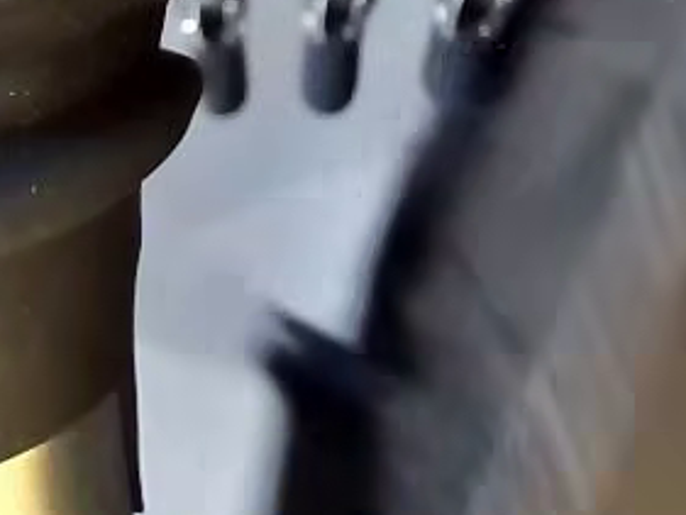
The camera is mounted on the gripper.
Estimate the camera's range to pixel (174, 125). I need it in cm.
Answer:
About 7 cm.
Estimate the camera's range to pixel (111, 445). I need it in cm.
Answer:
About 8 cm.
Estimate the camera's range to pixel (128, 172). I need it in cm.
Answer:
About 6 cm.
